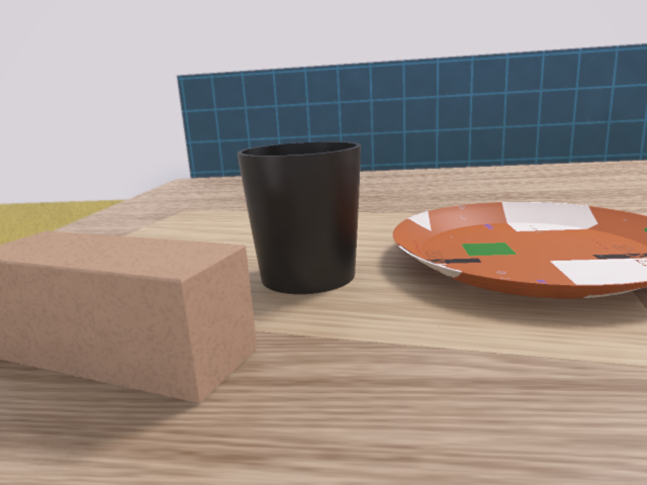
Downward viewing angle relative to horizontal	17°
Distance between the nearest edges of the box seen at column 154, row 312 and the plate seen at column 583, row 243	0.107m
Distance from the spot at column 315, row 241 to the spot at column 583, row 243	0.189m
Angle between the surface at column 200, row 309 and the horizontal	90°
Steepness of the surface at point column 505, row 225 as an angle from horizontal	2°
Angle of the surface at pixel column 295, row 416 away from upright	90°
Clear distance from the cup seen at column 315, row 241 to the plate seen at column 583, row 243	0.026m
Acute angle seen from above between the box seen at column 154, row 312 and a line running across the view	22°
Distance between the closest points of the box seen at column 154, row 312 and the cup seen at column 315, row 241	0.058m
